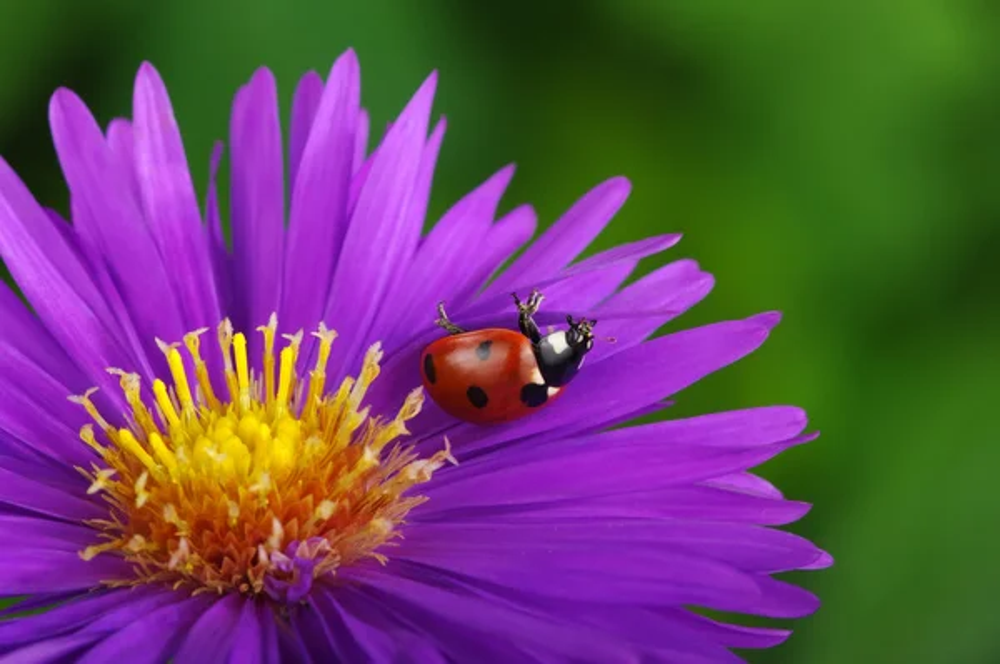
The range from the camera to the narrow purple petal at pixel (614, 538) is 7.5 cm.
The range from the camera to the purple petal at pixel (634, 381) is 8.3 cm.
The range from the camera to the ladybird beetle is 8.2 cm.
